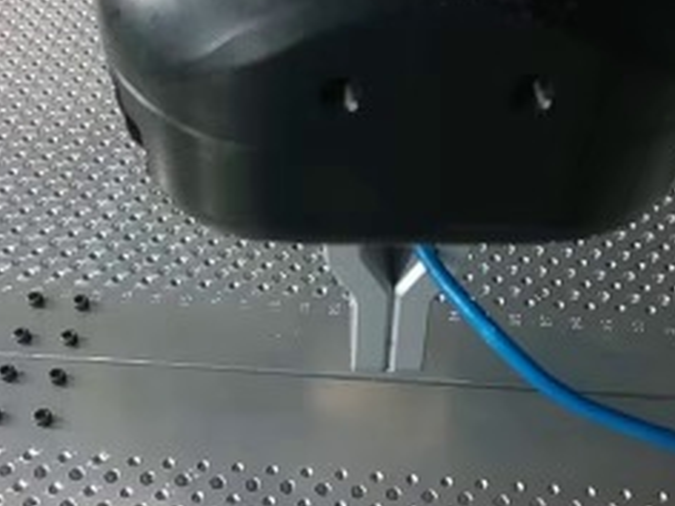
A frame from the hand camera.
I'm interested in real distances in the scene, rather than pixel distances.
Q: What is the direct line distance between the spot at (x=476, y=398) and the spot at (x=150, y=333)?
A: roughly 21.1 cm
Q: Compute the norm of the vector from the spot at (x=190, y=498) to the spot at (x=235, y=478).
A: roughly 2.8 cm
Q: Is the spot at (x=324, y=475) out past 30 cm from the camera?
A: yes
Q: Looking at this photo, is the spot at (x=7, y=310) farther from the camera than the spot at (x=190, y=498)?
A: yes
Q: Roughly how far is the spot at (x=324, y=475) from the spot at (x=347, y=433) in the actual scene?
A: roughly 3.2 cm
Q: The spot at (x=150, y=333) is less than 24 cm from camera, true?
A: no
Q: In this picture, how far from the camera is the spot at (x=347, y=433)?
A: roughly 50.9 cm
